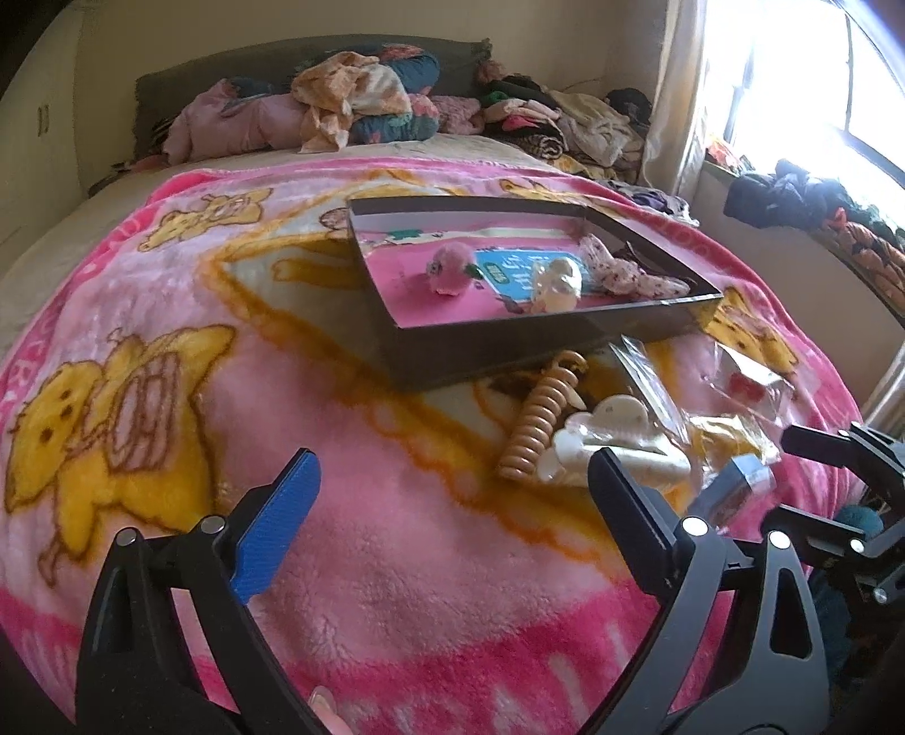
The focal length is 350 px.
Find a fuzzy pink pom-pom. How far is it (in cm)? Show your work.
Position in the image: (451, 269)
Edges: (451, 242), (451, 295)
Apparent span = 295 - 242 = 53 px
Real span: about 3.7 cm
Distance from the camera = focal length * real span / apparent span = 350 * 3.7 / 53 = 24.4 cm
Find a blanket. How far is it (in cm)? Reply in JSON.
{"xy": [350, 85], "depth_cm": 85.0}
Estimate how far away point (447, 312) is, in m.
0.235
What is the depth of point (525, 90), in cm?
139.9
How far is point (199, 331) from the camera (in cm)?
19.5
